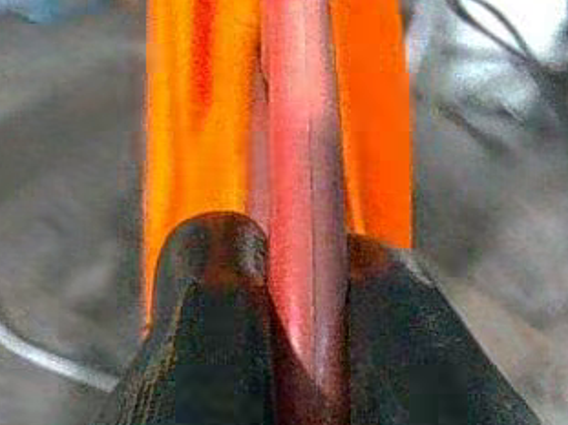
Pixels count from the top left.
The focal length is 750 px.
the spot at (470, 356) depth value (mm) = 68
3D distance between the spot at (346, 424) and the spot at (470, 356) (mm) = 13
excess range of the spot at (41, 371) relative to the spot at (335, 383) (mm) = 998
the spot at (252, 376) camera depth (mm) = 64
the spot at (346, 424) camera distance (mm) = 70
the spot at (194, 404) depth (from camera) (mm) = 60
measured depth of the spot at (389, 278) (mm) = 78
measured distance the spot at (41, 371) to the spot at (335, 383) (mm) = 1084
